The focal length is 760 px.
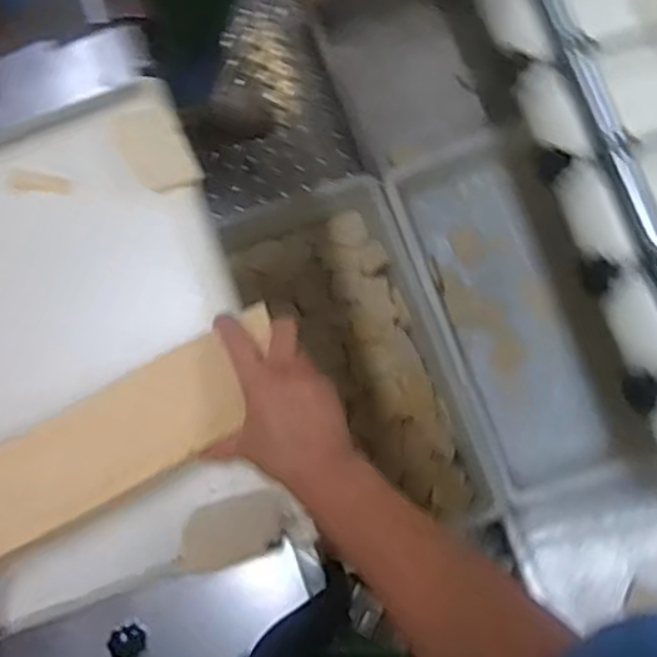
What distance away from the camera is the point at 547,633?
1.283 feet

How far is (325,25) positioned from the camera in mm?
1625

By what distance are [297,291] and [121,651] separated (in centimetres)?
94.7

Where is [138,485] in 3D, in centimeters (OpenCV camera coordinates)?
(-14.0, 11.2, 56.2)

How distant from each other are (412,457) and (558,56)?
89.5 cm

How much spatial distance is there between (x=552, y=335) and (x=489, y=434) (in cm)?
24.6

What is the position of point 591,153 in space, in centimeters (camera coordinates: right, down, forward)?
(21.5, -14.6, 62.4)

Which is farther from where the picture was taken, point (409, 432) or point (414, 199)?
point (414, 199)

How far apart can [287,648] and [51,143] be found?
45.1 centimetres

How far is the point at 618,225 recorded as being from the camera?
2.015ft

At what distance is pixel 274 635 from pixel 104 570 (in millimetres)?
180

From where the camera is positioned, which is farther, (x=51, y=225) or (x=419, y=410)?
(x=419, y=410)

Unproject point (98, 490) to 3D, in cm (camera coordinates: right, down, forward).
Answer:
(-16.9, 11.6, 56.1)

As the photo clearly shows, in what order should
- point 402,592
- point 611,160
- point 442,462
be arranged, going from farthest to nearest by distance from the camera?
point 442,462
point 611,160
point 402,592

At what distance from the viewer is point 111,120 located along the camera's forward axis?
0.646 m

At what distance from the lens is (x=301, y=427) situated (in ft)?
1.662

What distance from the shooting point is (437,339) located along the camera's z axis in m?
1.456

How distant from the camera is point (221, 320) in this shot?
56.9 cm

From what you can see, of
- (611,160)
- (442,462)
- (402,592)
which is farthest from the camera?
(442,462)

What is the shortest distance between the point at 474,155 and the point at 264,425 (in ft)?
3.752

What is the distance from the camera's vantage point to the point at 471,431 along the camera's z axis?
1412mm

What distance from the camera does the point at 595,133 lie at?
62.4 cm

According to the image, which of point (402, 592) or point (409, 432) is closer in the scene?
point (402, 592)
